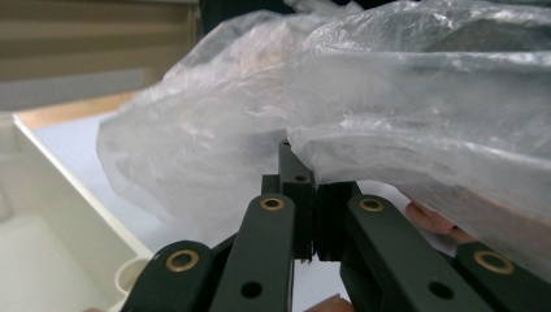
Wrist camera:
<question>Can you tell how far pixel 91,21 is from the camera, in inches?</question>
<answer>Approximately 51.5 in.</answer>
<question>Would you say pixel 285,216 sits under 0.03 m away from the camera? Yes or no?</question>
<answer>No.</answer>
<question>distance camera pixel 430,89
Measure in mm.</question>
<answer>Approximately 80 mm.</answer>
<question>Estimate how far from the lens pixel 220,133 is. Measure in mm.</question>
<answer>Approximately 139 mm.</answer>
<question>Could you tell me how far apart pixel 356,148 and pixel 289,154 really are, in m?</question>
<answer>Approximately 0.026 m.</answer>
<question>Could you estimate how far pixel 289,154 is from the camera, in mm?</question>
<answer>Approximately 102 mm.</answer>
